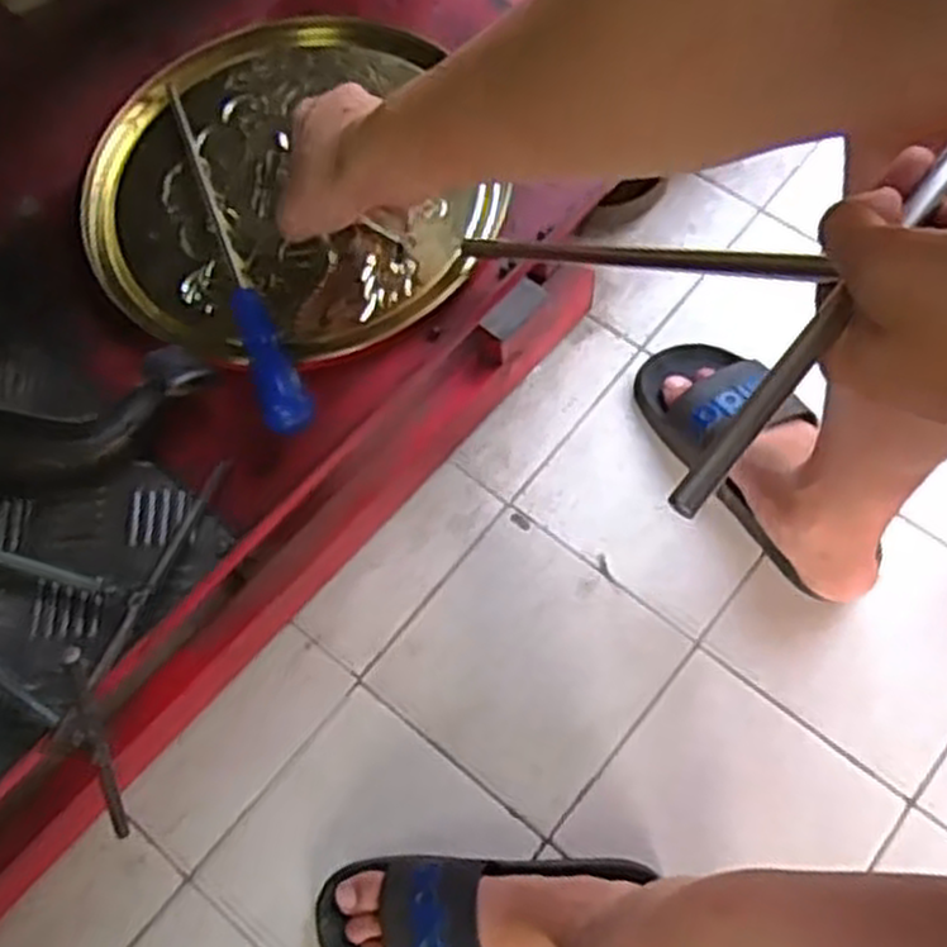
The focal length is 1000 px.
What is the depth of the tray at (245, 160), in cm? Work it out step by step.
Edge pixels: (79, 192), (511, 190)
Physical span across the line of sight ~ 27.1 cm
Span in pixels = sqrt((511 - 79)**2 + (192 - 190)**2) = 432 px
Distance = focal length * physical span / span in pixels = 1000 * 27.1 / 432 = 62.7 cm
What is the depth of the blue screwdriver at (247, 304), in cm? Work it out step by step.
Edge pixels: (174, 89), (291, 434)
Physical span across the line of sight ~ 21.8 cm
Span in pixels = sqrt((291 - 174)**2 + (434 - 89)**2) = 364 px
Distance = focal length * physical span / span in pixels = 1000 * 21.8 / 364 = 59.9 cm
